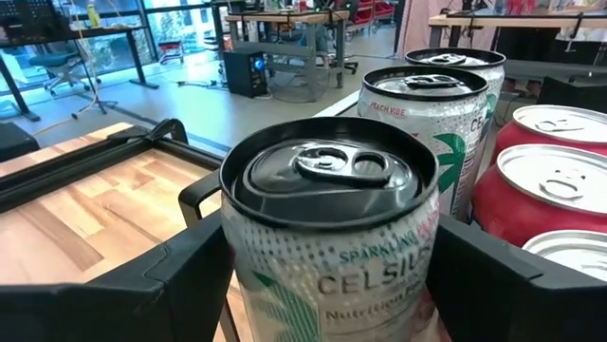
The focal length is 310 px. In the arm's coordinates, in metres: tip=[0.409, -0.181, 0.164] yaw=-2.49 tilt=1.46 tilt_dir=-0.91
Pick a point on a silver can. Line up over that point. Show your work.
Silver can: pixel (429, 99)
Spot straight below the gripper: (331, 220)
Error right in the picture ≈ 0.042 m
Error up in the picture ≈ 0.030 m
Picture right, in the arm's axes = (cos(yaw), sin(yaw)) = (cos(-2.49), sin(-2.49)) = (-0.795, -0.606)
Picture up, in the arm's axes = (-sin(yaw), cos(yaw)) = (0.606, -0.795)
Move = error right × picture right + error up × picture up = 0.042 × (-0.795, -0.606) + 0.030 × (0.606, -0.795) = (-0.015, -0.049) m
Target = tip + move = (0.409, -0.181) + (-0.015, -0.049) = (0.394, -0.230) m
Distance to move = √((-0.015)² + (-0.049)²) = 0.051 m
Lined up before the move (within 0.02 m)? 0.051 ≥ 0.02, so no
